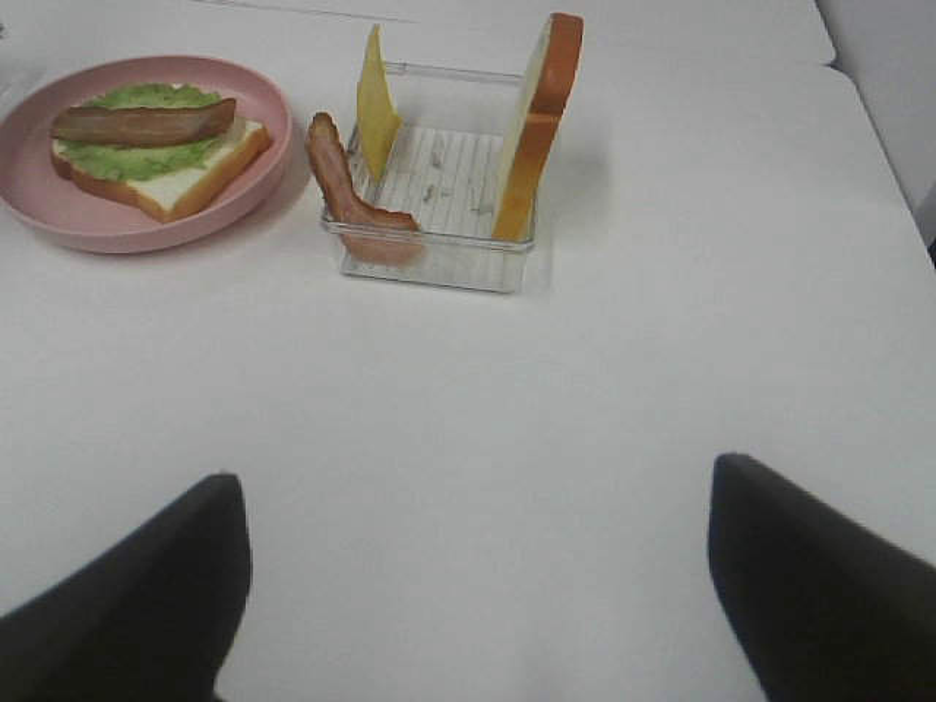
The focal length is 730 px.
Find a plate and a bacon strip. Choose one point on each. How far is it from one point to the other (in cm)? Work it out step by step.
Plate: pixel (79, 220), depth ≈ 49.6 cm
Bacon strip: pixel (98, 125), depth ≈ 52.2 cm
Offset across the image ≈ 7.1 cm
Depth offset = 52.2 − 49.6 = 2.6 cm
Distance = √(offset across the image² + depth offset²) = √(7.1² + 2.6²) = 7.6 cm
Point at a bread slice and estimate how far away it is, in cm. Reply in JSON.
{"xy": [550, 69], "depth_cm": 41.7}
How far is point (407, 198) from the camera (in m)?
0.532
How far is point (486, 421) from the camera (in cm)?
41.2
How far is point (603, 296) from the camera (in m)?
0.478
